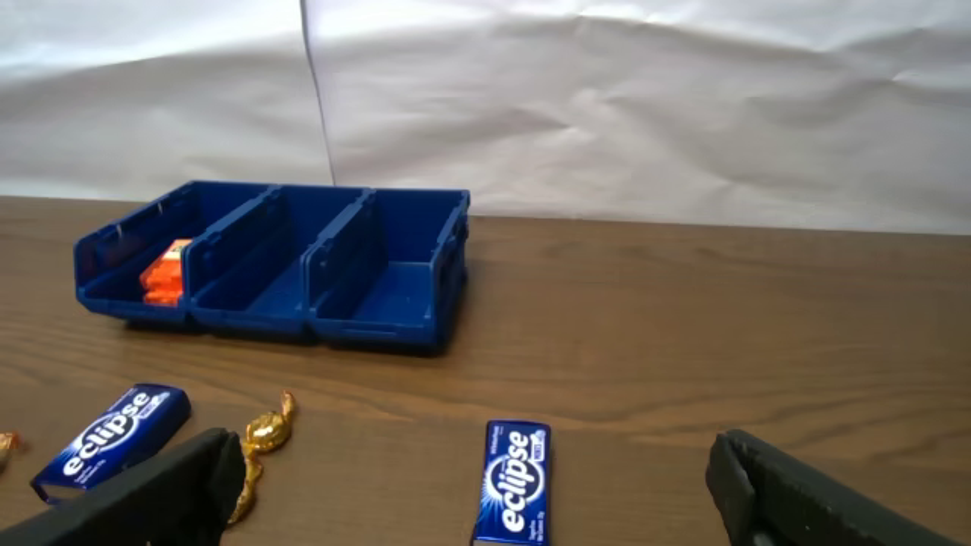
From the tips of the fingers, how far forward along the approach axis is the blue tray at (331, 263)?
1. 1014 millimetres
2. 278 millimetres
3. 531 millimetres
2
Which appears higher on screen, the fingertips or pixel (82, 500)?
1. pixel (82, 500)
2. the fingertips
2
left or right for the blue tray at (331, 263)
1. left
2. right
1
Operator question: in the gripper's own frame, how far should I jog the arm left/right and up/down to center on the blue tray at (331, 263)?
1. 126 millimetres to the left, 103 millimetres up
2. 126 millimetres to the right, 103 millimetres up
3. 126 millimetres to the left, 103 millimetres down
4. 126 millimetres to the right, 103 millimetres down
3
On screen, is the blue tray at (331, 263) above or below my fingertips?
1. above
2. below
1
